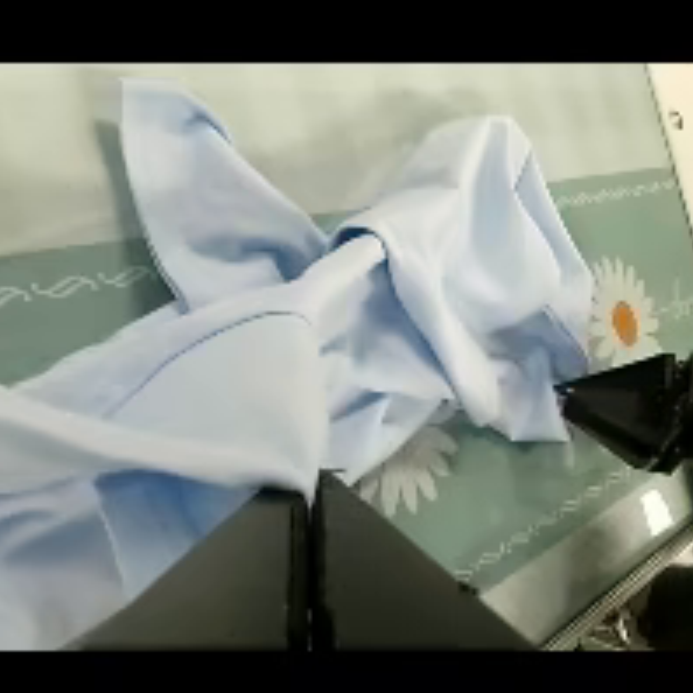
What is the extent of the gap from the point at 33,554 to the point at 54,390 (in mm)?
72

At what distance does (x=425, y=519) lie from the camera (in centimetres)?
52.6

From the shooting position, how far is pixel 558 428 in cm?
61.0

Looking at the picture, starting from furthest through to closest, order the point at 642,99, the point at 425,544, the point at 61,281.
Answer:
the point at 642,99
the point at 425,544
the point at 61,281

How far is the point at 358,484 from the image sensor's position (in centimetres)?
49.6

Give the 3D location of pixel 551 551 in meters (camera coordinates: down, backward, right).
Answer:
(0.148, -0.607, 0.147)

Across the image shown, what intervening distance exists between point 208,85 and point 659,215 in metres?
0.529

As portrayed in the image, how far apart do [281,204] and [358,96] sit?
14.1 centimetres

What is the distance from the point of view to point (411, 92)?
605 mm

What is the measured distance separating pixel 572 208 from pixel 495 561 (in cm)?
32.4

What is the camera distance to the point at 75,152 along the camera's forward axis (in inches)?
16.25

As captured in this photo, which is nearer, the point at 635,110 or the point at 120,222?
the point at 120,222

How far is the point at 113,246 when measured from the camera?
0.417 m

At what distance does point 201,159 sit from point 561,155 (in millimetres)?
394

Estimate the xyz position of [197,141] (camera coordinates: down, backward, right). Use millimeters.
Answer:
(-108, -445, -79)

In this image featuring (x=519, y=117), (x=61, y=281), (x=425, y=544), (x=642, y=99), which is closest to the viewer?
(x=61, y=281)

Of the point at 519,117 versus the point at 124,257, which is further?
the point at 519,117

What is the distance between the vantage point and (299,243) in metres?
0.471

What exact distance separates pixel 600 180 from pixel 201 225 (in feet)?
1.502

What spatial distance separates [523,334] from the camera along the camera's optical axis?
1.934ft

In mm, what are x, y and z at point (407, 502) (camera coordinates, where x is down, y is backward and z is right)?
(97, -520, 38)

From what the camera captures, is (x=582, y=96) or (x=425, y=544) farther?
(x=582, y=96)

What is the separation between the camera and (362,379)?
487 mm
